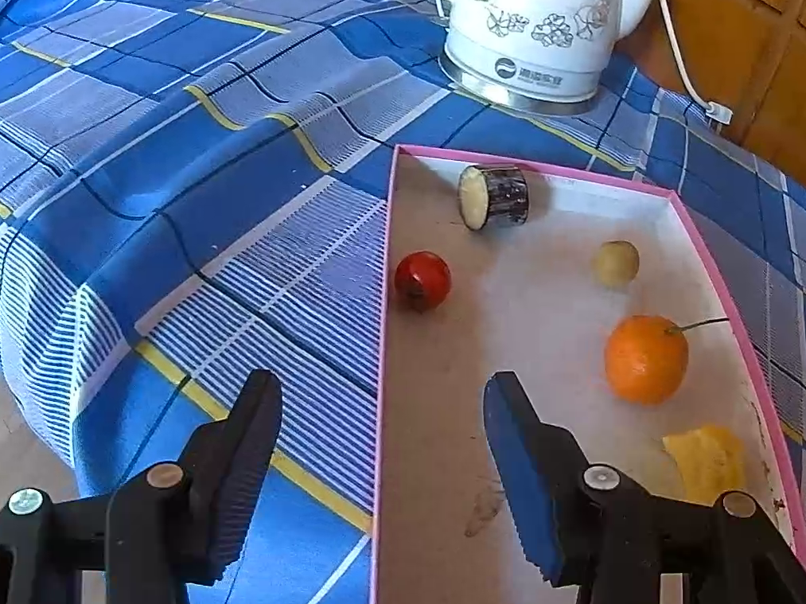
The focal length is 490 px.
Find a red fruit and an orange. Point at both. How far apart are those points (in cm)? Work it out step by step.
Red fruit: at (422, 281), depth: about 21.3 cm
Orange: at (645, 359), depth: about 18.5 cm
Difference across the image: about 10.2 cm
Depth difference = 21.3 - 18.5 = 2.8 cm
Straight-line distance = sqrt(difference across the image^2 + depth difference^2) = sqrt(10.2^2 + 2.8^2) = 10.6 cm
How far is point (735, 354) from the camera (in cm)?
20.2
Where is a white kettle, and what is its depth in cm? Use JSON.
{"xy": [532, 5], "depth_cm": 33.0}
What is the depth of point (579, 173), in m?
0.28
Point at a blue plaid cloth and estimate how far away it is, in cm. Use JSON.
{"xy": [194, 112], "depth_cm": 31.4}
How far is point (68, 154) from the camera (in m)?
0.28
